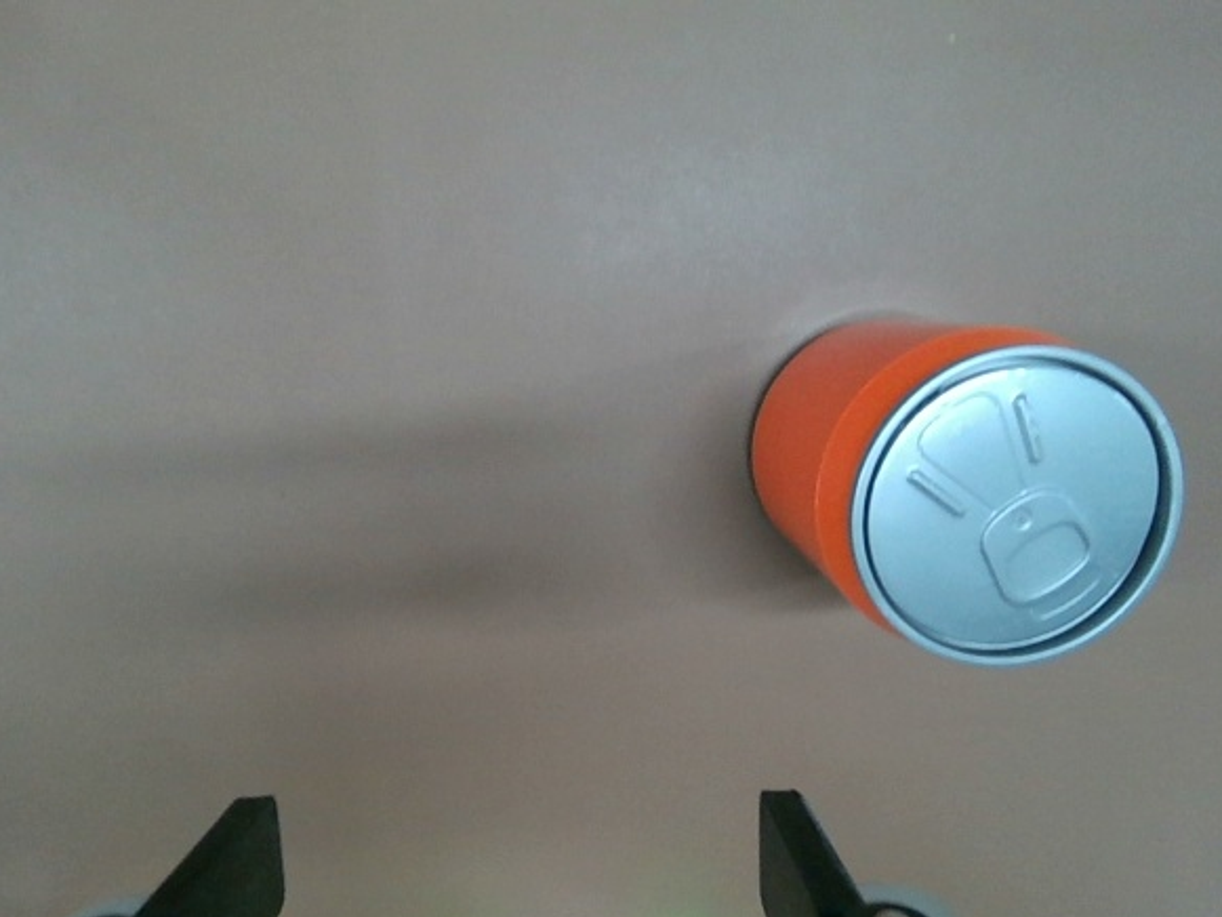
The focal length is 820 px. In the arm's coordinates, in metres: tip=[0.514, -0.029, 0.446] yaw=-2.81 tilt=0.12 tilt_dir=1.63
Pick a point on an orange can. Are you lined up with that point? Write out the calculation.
Orange can: pixel (979, 478)
Spot straight below the gripper: (574, 445)
Gap right in the picture ≈ 0.204 m
Gap up in the picture ≈ 0.015 m (measured in the arm's xy plane; from this camera angle, the point appears below the landing spot)
Picture right, in the arm's axes = (cos(yaw), sin(yaw)) = (cos(-2.81), sin(-2.81)) = (-0.946, -0.326)
Picture up, in the arm's axes = (-sin(yaw), cos(yaw)) = (0.326, -0.946)
Move = gap right · picture right + gap up · picture up = 0.204 · (-0.946, -0.326) + 0.015 · (0.326, -0.946) = (-0.188, -0.081) m
Goal = tip + move = (0.514, -0.029) + (-0.188, -0.081) = (0.326, -0.110) m
Length of the move = √((-0.188)² + (-0.081)²) = 0.205 m
Lined up (within 0.02 m)? 0.205 ≥ 0.02, so no
